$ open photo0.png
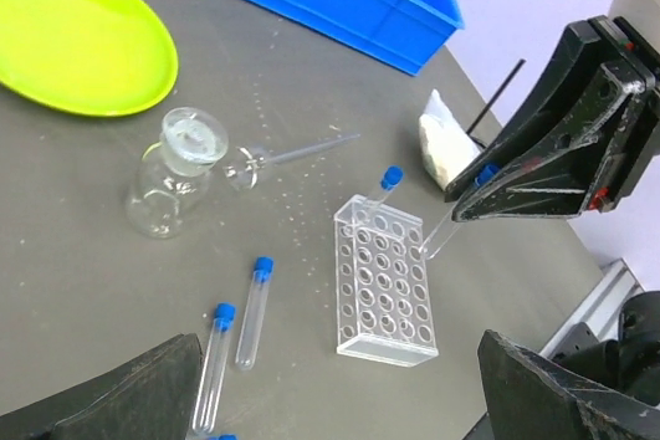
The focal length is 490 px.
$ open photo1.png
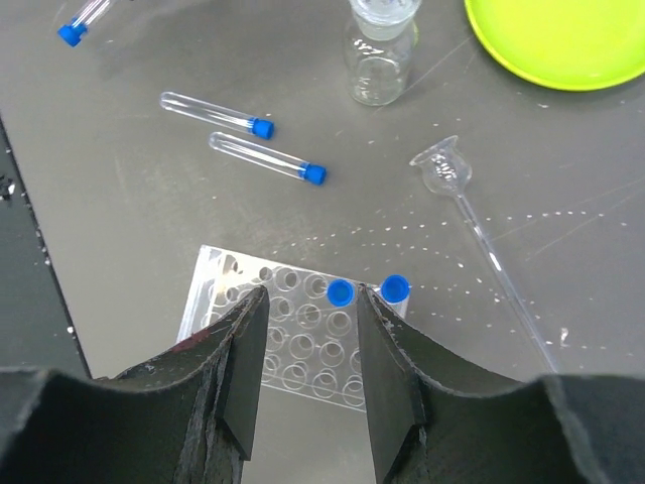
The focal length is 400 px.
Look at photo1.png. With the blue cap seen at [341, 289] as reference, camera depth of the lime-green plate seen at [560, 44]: farther.
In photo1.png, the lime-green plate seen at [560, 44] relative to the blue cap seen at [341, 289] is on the right.
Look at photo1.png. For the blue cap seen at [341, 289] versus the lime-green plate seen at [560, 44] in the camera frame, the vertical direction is down.
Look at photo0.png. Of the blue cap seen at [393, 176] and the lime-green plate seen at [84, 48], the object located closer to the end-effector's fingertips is the blue cap.
